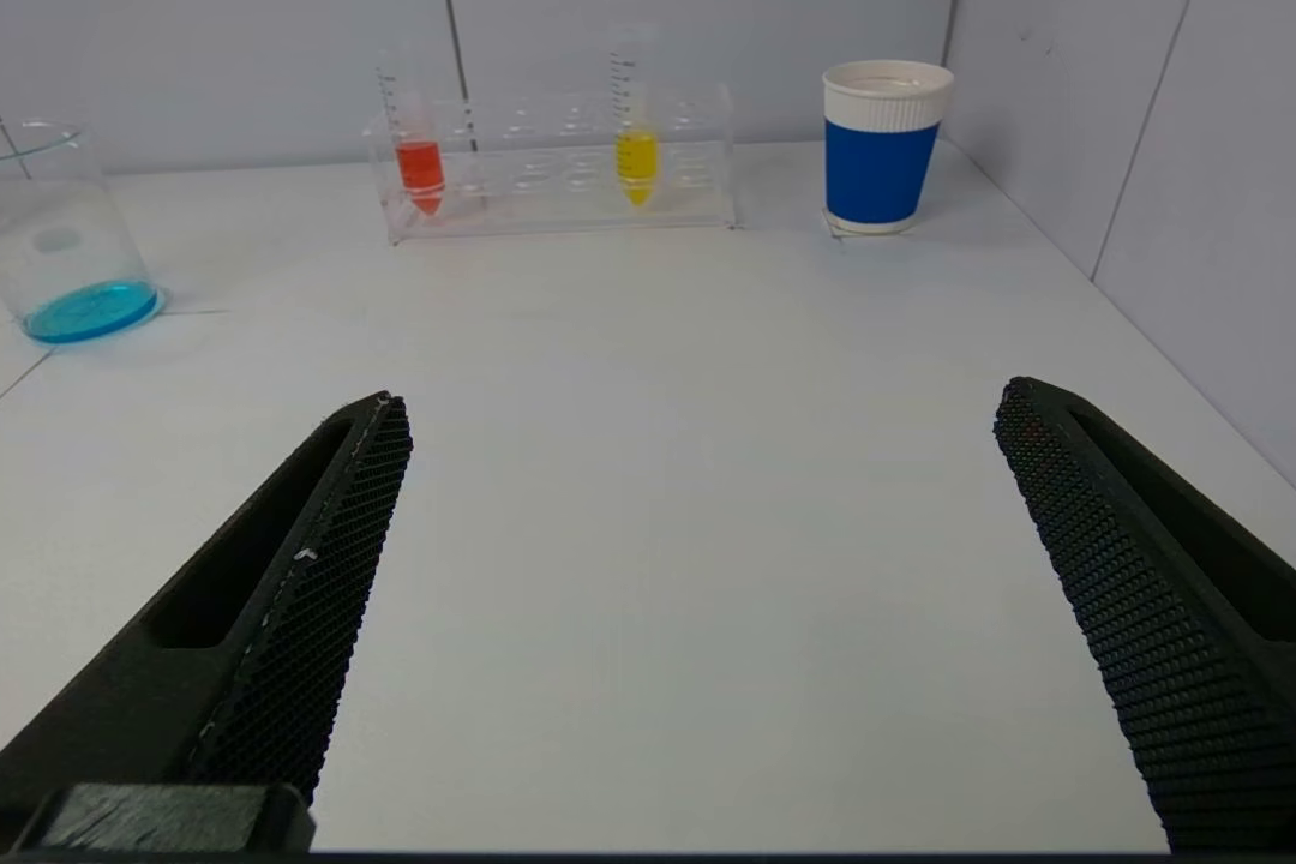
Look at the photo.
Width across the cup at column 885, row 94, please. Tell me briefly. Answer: Probably around 0.063 m.
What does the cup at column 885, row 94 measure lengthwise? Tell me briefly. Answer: Maybe 0.108 m.
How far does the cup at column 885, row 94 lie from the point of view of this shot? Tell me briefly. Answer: Looks like 0.442 m.
